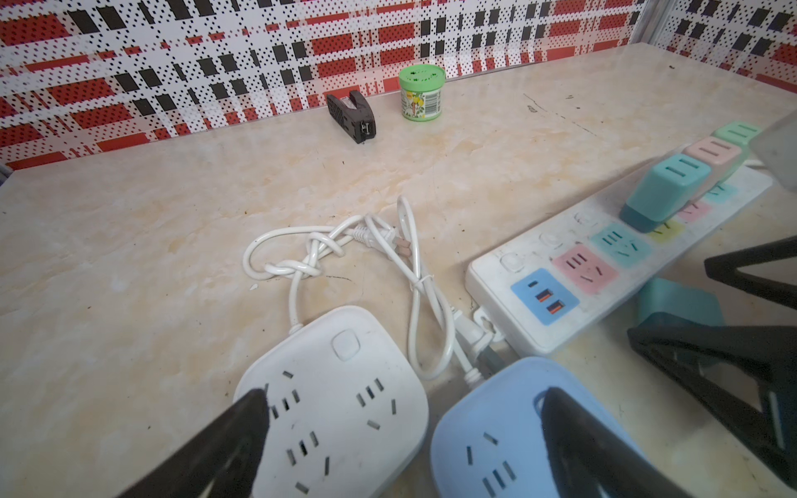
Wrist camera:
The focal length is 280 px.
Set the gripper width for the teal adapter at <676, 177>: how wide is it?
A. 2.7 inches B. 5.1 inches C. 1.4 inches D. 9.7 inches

C

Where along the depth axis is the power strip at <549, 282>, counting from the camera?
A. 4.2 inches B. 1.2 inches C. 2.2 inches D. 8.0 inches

D

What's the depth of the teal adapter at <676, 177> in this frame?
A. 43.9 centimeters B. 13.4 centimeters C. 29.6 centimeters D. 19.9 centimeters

D

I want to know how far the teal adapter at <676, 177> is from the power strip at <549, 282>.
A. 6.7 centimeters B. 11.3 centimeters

B

